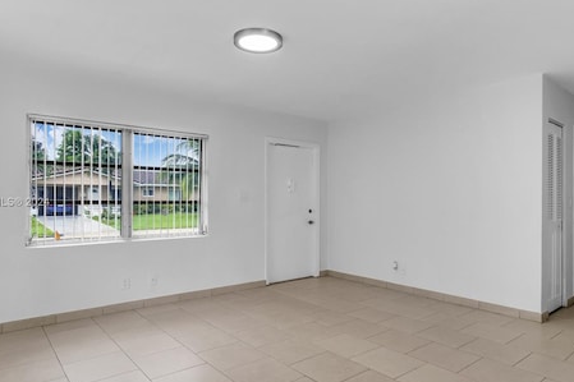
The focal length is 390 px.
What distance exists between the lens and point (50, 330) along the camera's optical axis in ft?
12.1

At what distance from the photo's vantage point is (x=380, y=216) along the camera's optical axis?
5542mm

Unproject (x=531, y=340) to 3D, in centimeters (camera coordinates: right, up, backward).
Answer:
(214, -131, -337)

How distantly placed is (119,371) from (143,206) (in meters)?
2.12

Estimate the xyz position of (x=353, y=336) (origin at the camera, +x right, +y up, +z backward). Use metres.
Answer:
(0.60, -1.32, -3.51)

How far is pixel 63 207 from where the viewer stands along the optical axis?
13.2 ft

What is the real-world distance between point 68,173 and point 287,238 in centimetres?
301

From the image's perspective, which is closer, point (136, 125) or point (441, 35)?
point (441, 35)

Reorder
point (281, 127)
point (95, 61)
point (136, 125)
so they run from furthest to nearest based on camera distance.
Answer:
point (281, 127), point (136, 125), point (95, 61)

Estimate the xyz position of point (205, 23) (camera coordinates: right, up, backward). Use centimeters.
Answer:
(-58, 120, -288)

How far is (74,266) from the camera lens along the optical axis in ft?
13.1

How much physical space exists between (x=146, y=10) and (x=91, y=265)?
2.66 metres

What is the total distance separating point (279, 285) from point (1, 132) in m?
3.65

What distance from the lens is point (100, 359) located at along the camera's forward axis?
9.92 ft

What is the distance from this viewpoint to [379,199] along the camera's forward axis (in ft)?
18.3

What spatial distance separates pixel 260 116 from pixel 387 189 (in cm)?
204

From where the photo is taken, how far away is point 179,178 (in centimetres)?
487

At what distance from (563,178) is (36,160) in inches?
219

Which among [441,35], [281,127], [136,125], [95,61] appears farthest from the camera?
[281,127]

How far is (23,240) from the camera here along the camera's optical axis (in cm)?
373

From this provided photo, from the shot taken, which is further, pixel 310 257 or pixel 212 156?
pixel 310 257

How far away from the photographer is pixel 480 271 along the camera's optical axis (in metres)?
4.38

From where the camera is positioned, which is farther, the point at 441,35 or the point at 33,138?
the point at 33,138
